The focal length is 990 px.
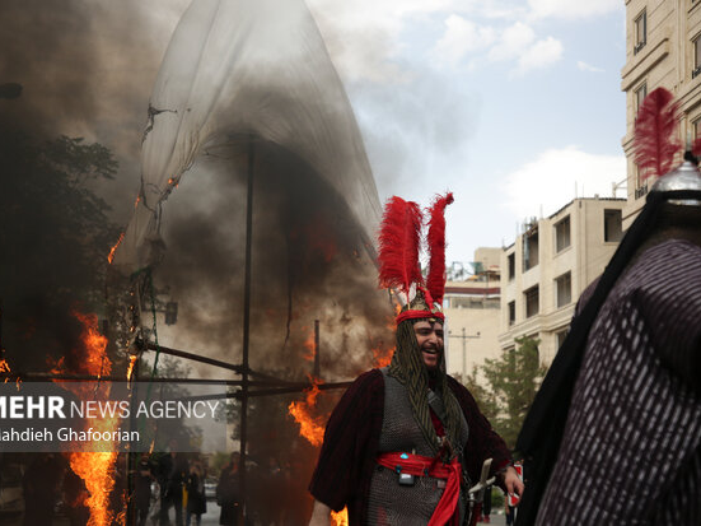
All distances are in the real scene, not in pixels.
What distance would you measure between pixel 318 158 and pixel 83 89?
3205 mm

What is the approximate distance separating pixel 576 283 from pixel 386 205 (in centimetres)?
3875

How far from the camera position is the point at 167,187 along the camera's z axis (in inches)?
373

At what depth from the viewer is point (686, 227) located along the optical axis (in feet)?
7.59

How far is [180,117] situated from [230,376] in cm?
297

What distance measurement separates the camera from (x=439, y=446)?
4701 millimetres

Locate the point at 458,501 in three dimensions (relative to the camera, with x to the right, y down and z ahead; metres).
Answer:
(0.51, 1.11, 4.64)

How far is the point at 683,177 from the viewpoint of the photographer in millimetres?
2306

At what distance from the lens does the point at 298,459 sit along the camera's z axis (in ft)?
36.1

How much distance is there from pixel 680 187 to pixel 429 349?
2835mm

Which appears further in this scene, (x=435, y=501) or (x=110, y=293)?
(x=110, y=293)

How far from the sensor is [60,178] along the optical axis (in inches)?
424

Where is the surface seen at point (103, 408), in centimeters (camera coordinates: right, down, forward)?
(-248, 145, 990)

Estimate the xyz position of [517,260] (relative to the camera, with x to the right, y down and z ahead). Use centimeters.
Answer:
(844, -13, 5026)

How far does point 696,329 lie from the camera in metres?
1.96

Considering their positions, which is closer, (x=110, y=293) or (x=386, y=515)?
(x=386, y=515)

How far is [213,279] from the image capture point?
36.6 feet

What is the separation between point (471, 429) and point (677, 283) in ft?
10.7

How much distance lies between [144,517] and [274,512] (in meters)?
1.40

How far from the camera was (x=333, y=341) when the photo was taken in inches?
416

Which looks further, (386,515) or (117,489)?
(117,489)
